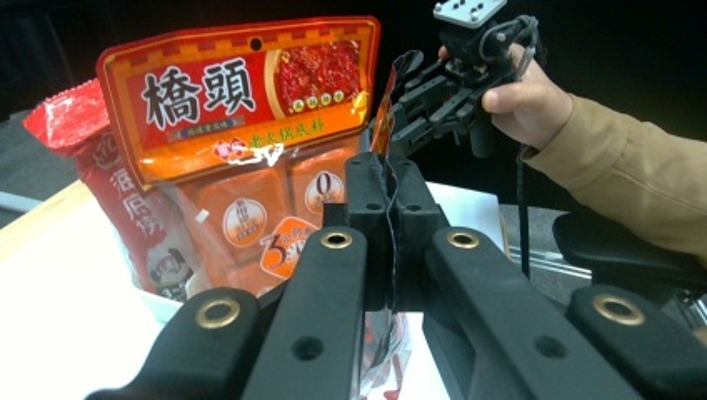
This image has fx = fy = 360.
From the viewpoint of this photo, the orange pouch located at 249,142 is 24.8 cm away.
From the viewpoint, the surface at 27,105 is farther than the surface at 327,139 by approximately 168.3 cm.
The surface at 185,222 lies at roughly 24.7 cm from the camera.
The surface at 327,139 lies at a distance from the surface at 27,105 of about 248.2 cm.
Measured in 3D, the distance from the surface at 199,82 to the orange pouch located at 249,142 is 4.9 cm.
